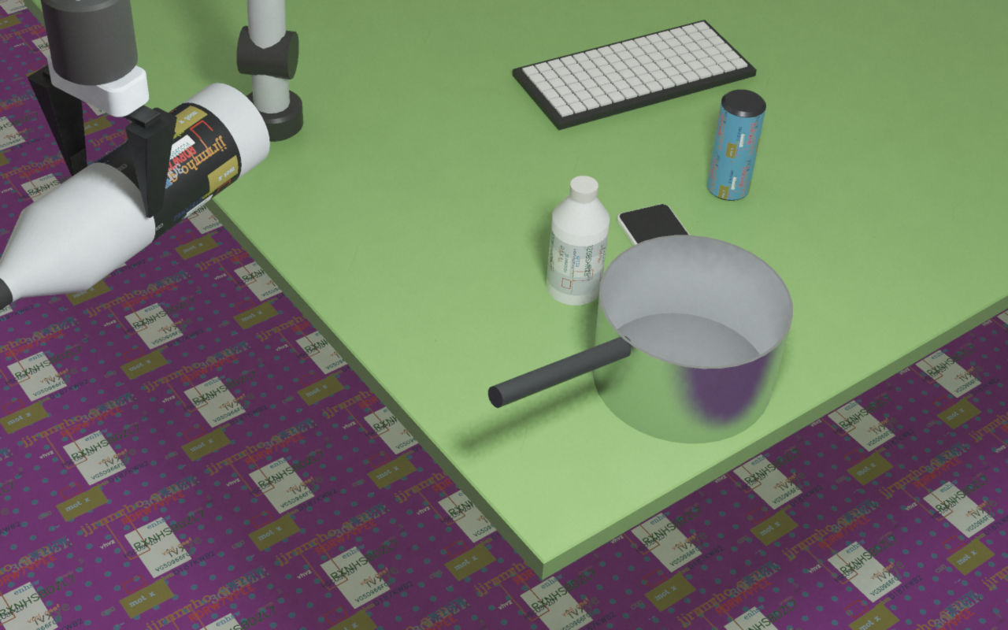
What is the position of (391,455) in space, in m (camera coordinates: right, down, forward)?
(-0.197, 0.246, 2.725)

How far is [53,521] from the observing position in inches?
101.89

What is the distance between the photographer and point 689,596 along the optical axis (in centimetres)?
253.8

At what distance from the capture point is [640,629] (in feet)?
8.160

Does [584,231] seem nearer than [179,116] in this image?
No

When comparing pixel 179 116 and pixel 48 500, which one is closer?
pixel 179 116

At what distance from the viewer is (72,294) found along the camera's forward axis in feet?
9.771

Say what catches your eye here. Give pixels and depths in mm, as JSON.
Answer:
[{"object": "can", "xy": [735, 144], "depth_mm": 1836}, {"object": "pot", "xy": [684, 324], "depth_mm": 1734}]

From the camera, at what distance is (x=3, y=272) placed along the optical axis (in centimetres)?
131.3

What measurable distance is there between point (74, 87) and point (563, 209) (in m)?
0.578

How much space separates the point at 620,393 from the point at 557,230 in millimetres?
204

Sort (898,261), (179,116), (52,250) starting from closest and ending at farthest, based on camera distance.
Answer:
(52,250), (179,116), (898,261)

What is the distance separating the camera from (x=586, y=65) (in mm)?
2062

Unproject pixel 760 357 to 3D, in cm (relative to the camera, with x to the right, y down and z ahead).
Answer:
(25.5, 4.2, 154.6)

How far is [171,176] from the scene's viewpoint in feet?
4.580

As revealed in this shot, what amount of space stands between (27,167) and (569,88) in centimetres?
162.8

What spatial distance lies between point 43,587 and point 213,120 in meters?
1.308

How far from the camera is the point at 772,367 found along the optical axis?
1583mm
